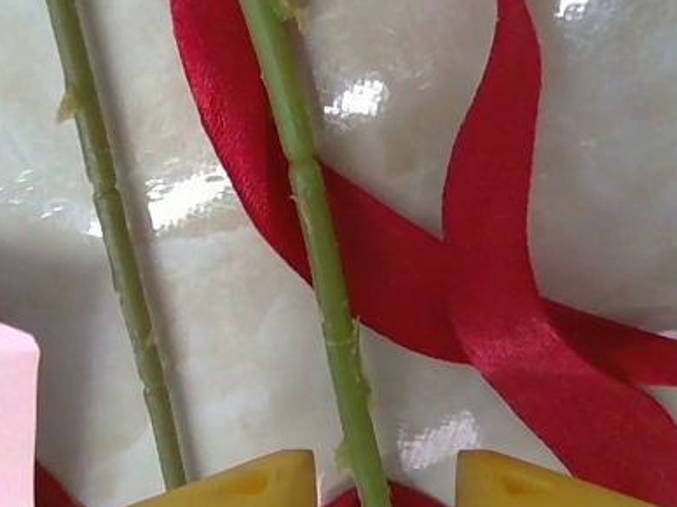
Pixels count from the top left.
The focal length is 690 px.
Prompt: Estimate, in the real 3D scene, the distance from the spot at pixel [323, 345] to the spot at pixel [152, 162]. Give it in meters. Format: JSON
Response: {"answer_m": 0.04}

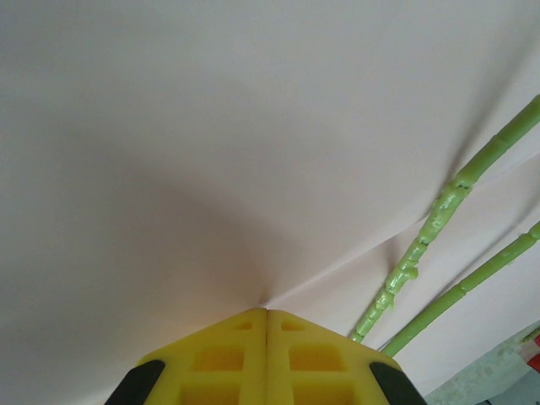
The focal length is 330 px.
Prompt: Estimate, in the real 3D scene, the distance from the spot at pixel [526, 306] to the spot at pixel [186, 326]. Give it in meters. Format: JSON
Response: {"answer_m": 0.30}

